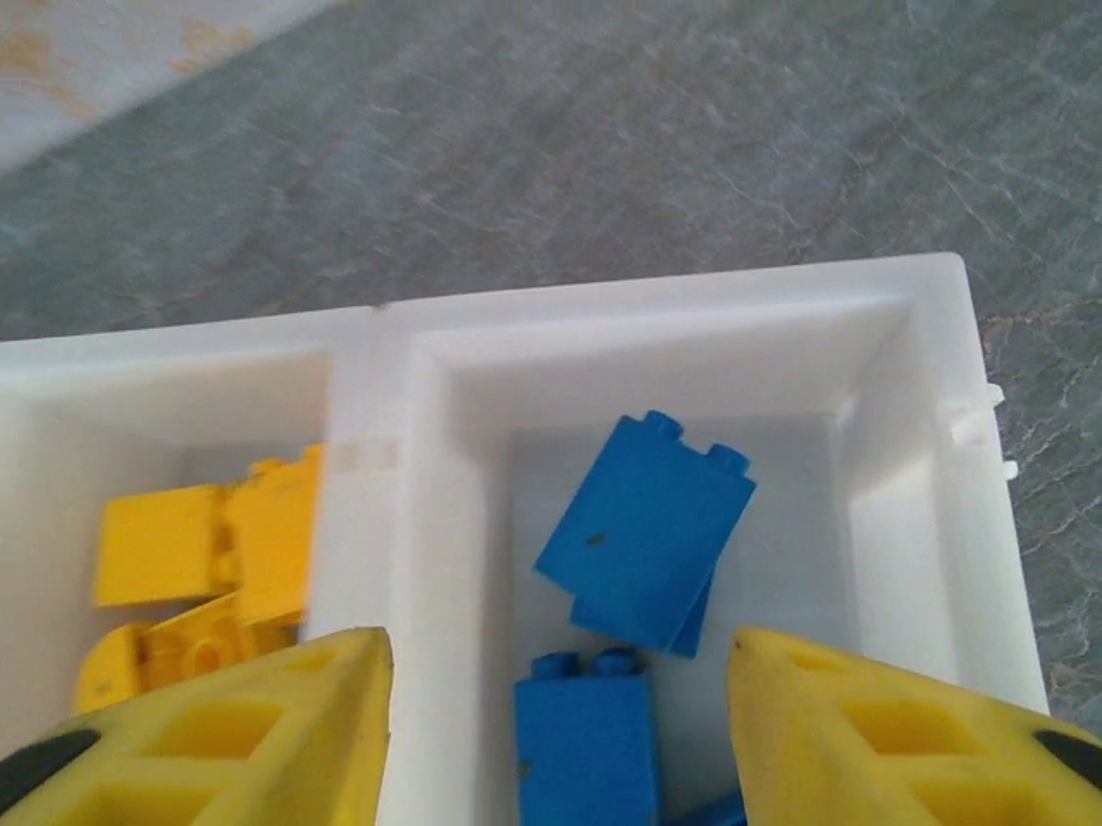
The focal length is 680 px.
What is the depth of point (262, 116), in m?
0.287
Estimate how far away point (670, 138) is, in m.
0.241
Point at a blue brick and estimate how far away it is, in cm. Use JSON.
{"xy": [589, 742], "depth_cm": 15.6}
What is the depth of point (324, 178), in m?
0.269
